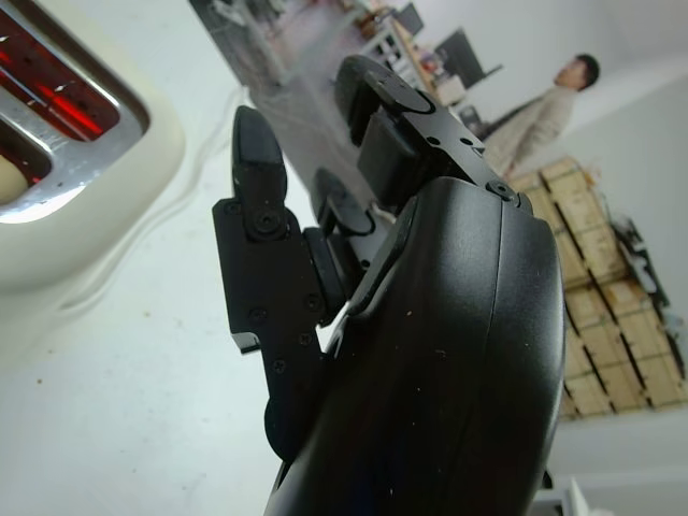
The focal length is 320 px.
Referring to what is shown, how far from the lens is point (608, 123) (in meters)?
2.434

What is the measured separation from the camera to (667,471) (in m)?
2.358

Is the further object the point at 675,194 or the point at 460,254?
the point at 675,194

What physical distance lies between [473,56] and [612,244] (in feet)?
6.170

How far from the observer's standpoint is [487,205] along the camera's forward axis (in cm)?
7.4

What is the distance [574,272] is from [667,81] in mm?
1550

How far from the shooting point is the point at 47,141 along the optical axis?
0.108 m

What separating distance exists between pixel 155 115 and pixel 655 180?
3.396 metres

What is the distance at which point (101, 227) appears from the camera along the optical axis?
11.6cm

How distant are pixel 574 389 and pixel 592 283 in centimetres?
89.4

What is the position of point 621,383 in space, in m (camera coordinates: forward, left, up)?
(2.454, -2.242, -1.018)

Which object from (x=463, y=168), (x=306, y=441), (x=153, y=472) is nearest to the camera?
(x=306, y=441)

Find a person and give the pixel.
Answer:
(542,109)

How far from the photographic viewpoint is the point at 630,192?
244.5 centimetres

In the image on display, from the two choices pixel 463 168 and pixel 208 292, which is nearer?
pixel 463 168

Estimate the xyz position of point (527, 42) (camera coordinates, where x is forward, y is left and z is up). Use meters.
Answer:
(2.607, -1.589, 1.714)

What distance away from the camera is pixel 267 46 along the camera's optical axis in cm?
219.1

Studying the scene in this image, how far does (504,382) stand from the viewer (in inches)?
2.23
